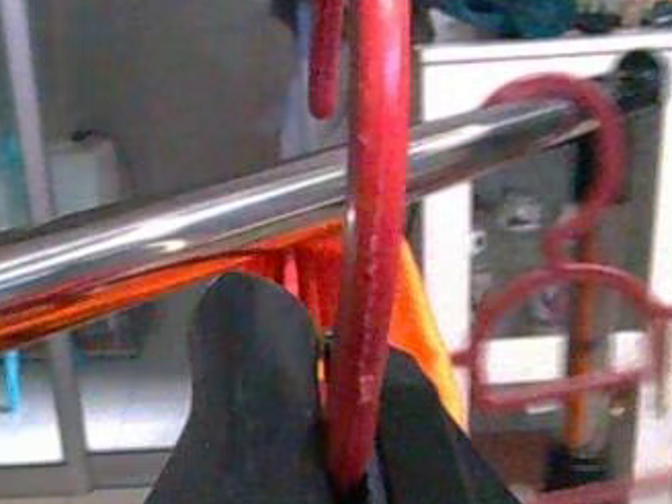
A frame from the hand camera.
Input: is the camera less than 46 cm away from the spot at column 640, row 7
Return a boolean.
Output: false
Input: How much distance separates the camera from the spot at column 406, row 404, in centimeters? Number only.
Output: 7.7
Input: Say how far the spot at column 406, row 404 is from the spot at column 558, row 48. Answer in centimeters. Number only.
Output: 97.1
